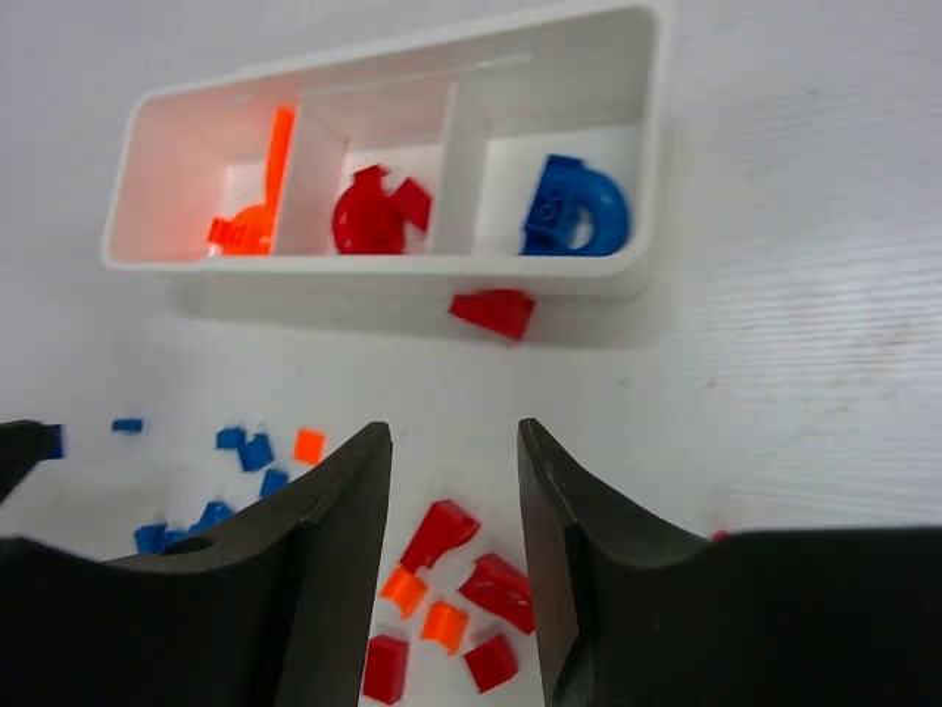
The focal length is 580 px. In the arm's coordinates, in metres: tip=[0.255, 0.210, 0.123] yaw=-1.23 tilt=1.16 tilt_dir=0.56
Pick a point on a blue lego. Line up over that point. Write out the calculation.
Blue lego: at (570, 190)
Going straight down, the gripper lands at: (576, 455)
Offset right in the image ~ 0.013 m
Offset up in the image ~ 0.102 m
Image right, in the arm's axes = (cos(yaw), sin(yaw)) = (cos(-1.23), sin(-1.23)) = (0.334, -0.942)
Image up, in the arm's axes = (-sin(yaw), cos(yaw)) = (0.942, 0.334)
Move = offset right * image right + offset up * image up = 0.013 * (0.334, -0.942) + 0.102 * (0.942, 0.334) = (0.100, 0.022) m
Target = tip + move = (0.255, 0.210) + (0.100, 0.022) = (0.355, 0.232) m
Distance to move = sqrt(0.100**2 + 0.022**2) = 0.102 m
Lined up before moving (within 0.02 m)? 0.102 >= 0.02, so no
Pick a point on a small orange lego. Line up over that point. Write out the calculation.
Small orange lego: at (446, 622)
Going straight down, the gripper lands at: (576, 455)
Offset right in the image ~ -0.059 m
Offset up in the image ~ -0.068 m
Image right, in the arm's axes = (cos(yaw), sin(yaw)) = (cos(-1.23), sin(-1.23)) = (0.334, -0.942)
Image up, in the arm's axes = (-sin(yaw), cos(yaw)) = (0.942, 0.334)
Move = offset right * image right + offset up * image up = -0.059 * (0.334, -0.942) + (-0.068) * (0.942, 0.334) = (-0.084, 0.033) m
Target = tip + move = (0.255, 0.210) + (-0.084, 0.033) = (0.171, 0.243) m
Distance to move = sqrt((-0.084)**2 + 0.033**2) = 0.090 m
Lined up before moving (within 0.02 m)? 0.090 >= 0.02, so no
